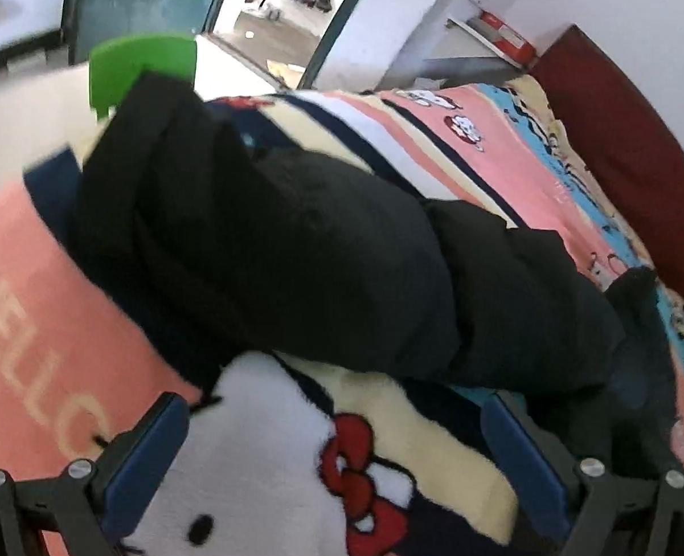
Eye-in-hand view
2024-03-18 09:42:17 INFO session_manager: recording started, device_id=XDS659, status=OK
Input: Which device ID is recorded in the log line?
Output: XDS659
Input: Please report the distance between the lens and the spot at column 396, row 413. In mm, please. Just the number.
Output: 183
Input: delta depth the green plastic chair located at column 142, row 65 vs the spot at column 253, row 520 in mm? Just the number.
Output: 387
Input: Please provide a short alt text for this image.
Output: A gripper is positioned over a bed on which a dark garment lies across a colourful cartoon-patterned blanket.
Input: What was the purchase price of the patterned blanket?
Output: The photo cannot show its price.
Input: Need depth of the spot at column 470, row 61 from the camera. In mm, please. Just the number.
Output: 1111
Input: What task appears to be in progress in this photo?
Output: Possibly handling or folding dark clothing
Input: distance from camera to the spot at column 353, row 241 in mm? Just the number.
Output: 152
